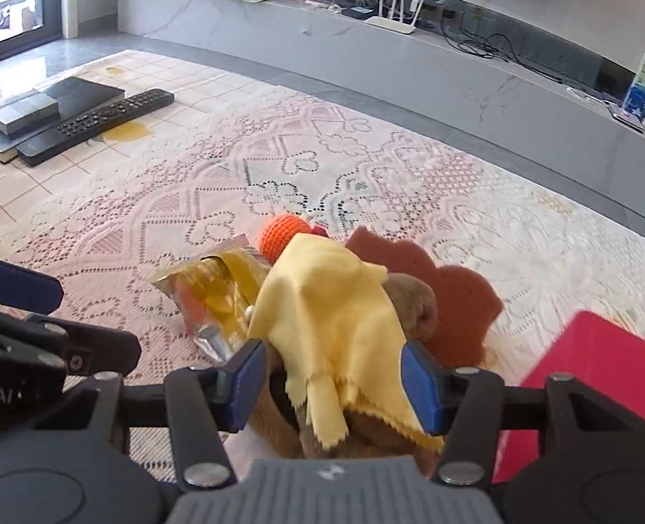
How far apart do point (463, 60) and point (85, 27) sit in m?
2.19

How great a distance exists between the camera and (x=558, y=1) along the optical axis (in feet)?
4.28

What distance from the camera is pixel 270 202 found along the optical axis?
39.1cm

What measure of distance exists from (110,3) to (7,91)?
1053mm

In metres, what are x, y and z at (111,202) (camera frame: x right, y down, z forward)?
(-0.192, -0.053, 0.357)

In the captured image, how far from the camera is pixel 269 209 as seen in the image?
1.265ft

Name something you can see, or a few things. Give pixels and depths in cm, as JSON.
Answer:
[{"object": "reddish-brown sponge", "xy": [458, 301], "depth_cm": 28.0}, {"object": "yellow cloth", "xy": [331, 319], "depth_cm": 19.7}, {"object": "brown plush toy", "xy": [412, 301], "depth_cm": 22.4}, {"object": "red box", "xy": [631, 394], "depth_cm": 13.8}]

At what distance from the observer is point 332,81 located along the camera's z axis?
1.73m

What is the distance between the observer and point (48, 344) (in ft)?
0.33

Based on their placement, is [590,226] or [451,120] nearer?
[590,226]

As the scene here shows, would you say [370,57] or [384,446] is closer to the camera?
[384,446]

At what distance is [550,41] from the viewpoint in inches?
56.25

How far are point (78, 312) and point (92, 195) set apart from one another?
140mm

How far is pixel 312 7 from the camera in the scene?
5.408 feet

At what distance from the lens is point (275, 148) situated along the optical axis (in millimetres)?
462

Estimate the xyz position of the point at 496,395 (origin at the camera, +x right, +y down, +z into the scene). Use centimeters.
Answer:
(3.6, 2.8, 8.3)

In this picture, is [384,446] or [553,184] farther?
[553,184]

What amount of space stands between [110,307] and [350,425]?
19.2 cm
